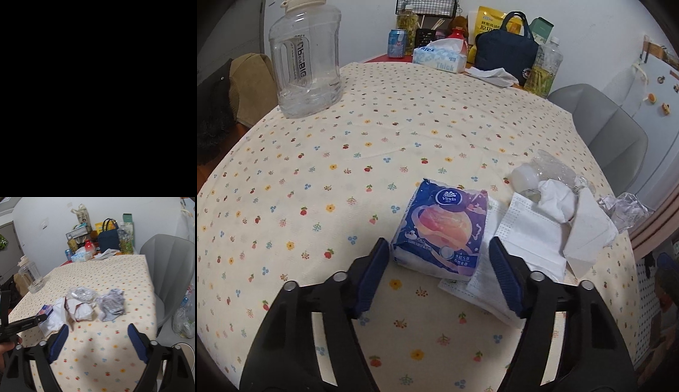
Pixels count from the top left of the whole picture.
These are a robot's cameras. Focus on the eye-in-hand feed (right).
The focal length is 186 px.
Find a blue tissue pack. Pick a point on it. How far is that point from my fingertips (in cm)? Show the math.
Where the fingertips would meet: at (437, 241), depth ~ 13.1 cm
Blue tissue pack: at (443, 232), depth ~ 11.9 cm
Forward = object depth - fingertip depth = 11.9 - 13.1 = -1.2 cm
Right of the fingertips ~ 0.4 cm
Down from the fingertips ~ -0.9 cm
Straight-line distance = sqrt(forward**2 + right**2 + down**2) = sqrt((-1.2)**2 + 0.4**2 + (-0.9)**2) = 1.6 cm
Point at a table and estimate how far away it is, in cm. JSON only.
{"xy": [378, 126], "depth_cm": 21.2}
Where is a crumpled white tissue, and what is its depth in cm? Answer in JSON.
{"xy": [557, 201], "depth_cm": 12.9}
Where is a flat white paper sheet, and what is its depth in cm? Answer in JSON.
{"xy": [591, 234], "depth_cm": 10.8}
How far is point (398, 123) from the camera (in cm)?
22.4
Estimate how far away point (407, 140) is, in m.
0.202
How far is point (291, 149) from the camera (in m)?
0.168
